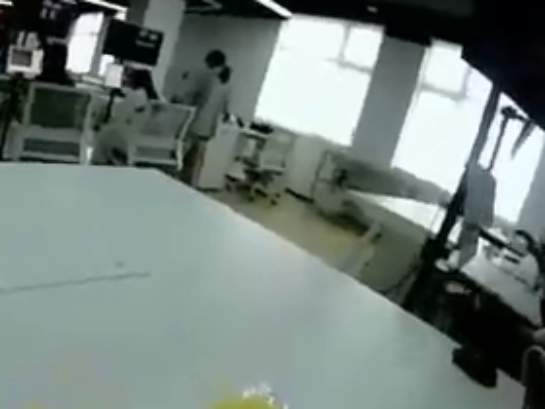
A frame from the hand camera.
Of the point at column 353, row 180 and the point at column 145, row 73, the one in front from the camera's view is the point at column 145, row 73.
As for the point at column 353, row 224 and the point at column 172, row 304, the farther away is the point at column 353, row 224.
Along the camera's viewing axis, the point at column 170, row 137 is 3.21 m out.
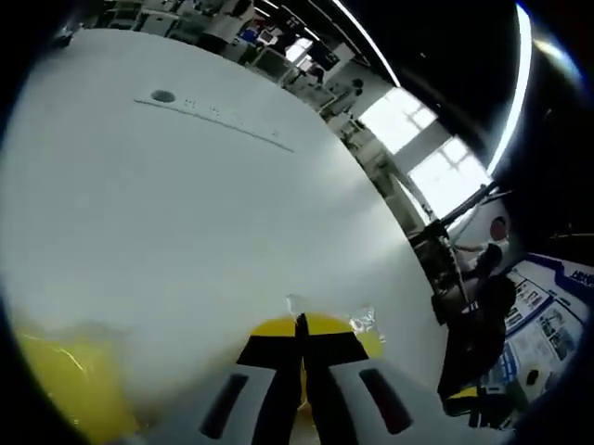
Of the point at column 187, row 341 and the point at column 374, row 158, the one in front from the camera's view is the point at column 187, row 341.
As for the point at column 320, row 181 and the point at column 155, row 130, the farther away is the point at column 320, row 181.
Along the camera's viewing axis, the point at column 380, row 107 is 4.47 m out.
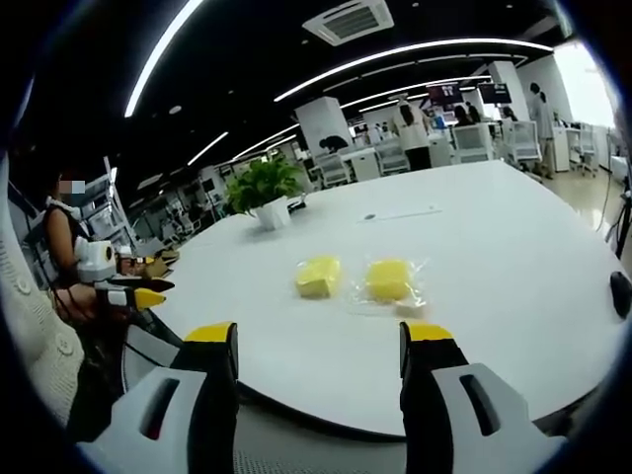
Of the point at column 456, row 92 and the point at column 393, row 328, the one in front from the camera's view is the point at column 393, row 328.
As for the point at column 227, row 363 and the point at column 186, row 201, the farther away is the point at column 186, row 201.
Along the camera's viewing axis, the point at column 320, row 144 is 5.37 m out.
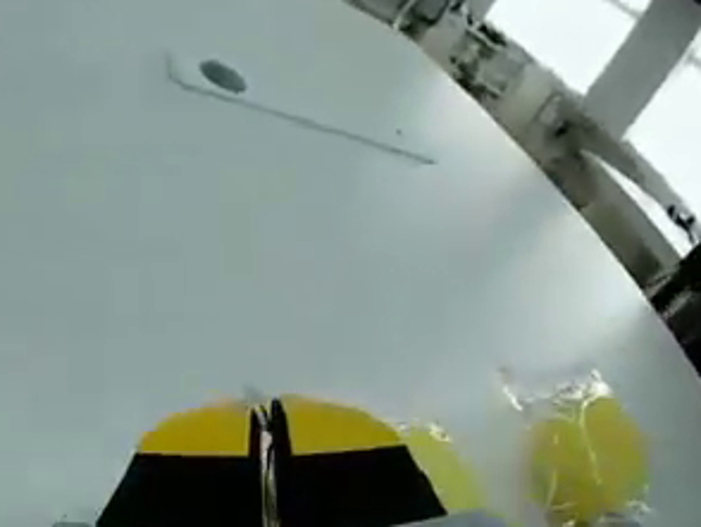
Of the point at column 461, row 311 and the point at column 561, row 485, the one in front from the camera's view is the point at column 561, row 485.
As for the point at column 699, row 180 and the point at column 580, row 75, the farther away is the point at column 580, row 75.
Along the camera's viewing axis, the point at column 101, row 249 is 0.18 m out.
